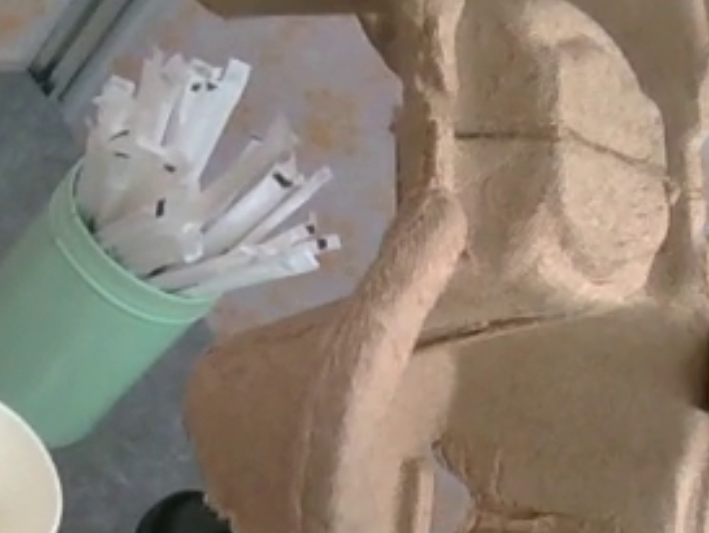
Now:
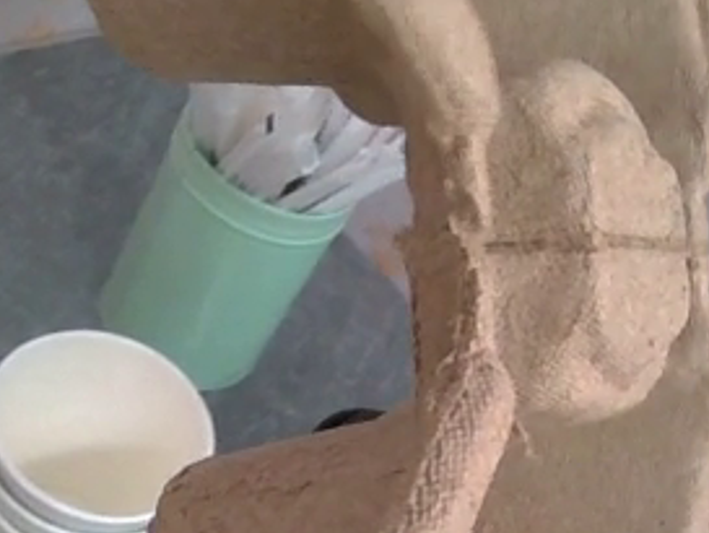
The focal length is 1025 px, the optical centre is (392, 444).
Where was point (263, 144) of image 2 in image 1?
[149, 226]
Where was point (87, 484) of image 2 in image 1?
out of view
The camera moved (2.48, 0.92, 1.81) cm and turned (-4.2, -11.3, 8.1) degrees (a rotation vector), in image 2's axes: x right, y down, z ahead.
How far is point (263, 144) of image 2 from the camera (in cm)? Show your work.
In image 1: (149, 226)
Lens distortion: small
Without the rotation = (149, 226) rotated by (4.2, 11.3, -8.1) degrees = (320, 176)
Disparity in x = 320 - 263 = 57 px
Pixels from centre = 320 - 392 = -72 px
Depth = (focal length * move right - pixels from centre * move ahead) / disparity = (1025 * 2.48 - (-72) * 1.81) / 57 = (2542 - (-130.32)) / 57 = 2672.32 / 57 = 46.9 cm
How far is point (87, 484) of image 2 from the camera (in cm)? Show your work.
In image 1: out of view, so can't triangulate
Estimated depth ≈ 37.8 cm
